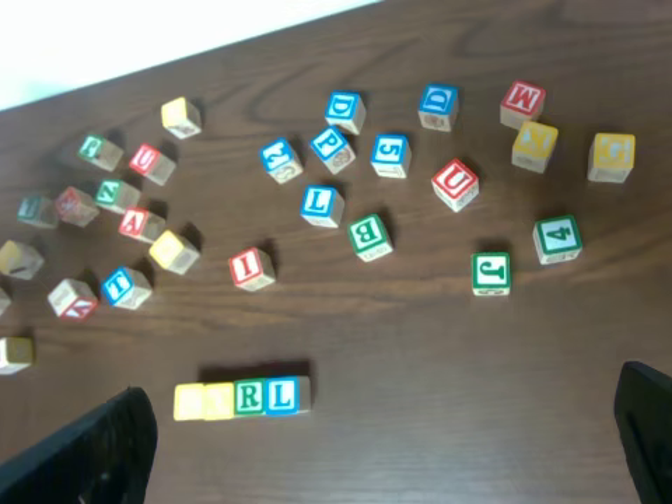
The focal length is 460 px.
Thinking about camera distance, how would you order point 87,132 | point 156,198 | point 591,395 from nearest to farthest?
point 591,395
point 156,198
point 87,132

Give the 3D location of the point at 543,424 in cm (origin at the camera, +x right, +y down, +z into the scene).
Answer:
(16.4, 13.7, 34.5)

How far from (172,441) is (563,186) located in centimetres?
43.5

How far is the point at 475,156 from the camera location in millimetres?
424

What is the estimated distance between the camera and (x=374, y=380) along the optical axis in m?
0.399

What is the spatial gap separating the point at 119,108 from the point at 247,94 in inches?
7.20

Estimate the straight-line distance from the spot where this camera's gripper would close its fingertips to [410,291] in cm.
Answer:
32.1

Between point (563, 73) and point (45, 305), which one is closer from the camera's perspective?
point (563, 73)

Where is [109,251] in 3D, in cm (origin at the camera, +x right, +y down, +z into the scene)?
(-25.7, -0.1, 53.7)

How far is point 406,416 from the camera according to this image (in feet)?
1.253

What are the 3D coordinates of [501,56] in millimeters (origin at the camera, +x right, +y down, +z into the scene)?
(168, -197, 444)

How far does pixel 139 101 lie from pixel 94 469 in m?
0.594

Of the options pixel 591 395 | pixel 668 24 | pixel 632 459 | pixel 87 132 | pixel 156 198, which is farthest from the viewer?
pixel 87 132

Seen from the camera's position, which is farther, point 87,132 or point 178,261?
point 87,132

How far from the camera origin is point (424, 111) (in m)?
0.420

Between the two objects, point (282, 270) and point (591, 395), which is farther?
point (282, 270)

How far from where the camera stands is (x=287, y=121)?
0.506 meters

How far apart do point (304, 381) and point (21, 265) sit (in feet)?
1.222

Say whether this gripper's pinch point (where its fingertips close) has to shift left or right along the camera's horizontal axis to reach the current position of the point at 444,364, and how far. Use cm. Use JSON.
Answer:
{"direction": "right", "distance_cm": 8.6}

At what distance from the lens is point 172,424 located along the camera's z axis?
45.2 centimetres

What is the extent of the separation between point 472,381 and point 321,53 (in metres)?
0.386

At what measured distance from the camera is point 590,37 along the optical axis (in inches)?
16.54

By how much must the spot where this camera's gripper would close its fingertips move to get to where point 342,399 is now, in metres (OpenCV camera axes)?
(-0.001, 0.097, 0.309)

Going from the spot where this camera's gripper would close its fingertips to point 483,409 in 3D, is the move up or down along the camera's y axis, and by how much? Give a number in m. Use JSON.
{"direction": "down", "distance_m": 0.095}

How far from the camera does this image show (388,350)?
0.402m

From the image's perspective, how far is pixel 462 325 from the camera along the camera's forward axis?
1.269 ft

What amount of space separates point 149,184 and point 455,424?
1.393ft
